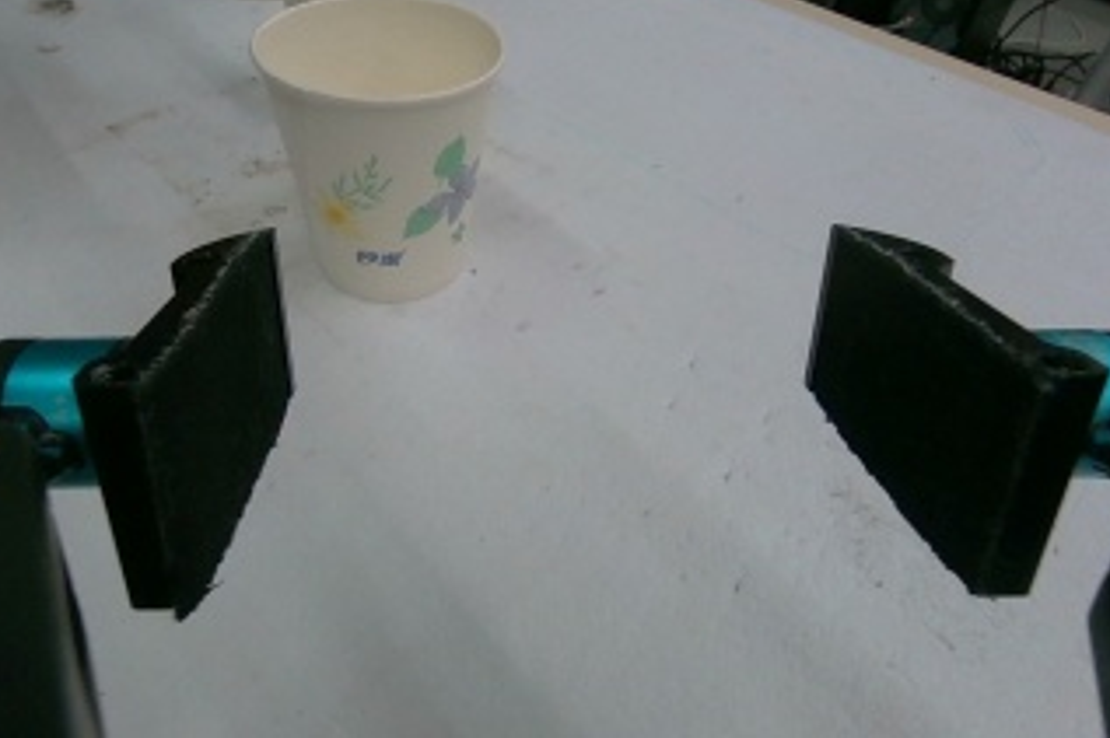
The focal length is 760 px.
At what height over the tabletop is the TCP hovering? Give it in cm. 9.7
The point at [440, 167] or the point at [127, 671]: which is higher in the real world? point at [440, 167]
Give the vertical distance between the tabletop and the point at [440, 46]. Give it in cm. 7.0
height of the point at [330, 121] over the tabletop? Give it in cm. 7.2
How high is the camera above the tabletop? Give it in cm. 18.0
